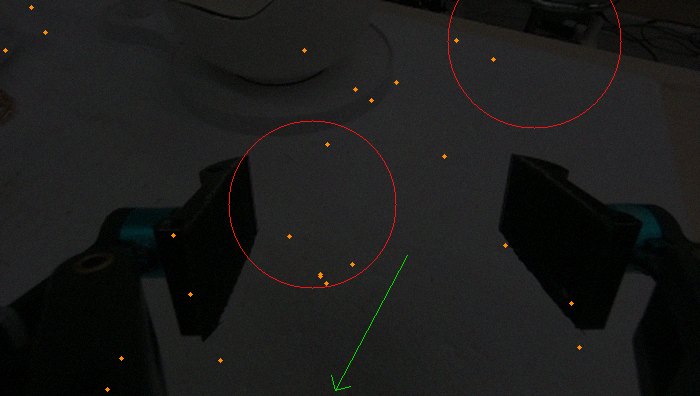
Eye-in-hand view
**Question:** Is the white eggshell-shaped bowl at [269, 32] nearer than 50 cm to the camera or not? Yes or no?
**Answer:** yes

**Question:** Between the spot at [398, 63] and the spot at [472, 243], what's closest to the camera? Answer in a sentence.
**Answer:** The spot at [472, 243] is in front.

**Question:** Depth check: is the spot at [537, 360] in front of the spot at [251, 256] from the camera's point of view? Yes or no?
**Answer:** yes

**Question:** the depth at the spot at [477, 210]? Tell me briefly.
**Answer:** Close to 19.5 cm.

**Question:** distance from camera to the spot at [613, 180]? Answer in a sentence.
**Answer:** The spot at [613, 180] sits about 21.3 cm away.

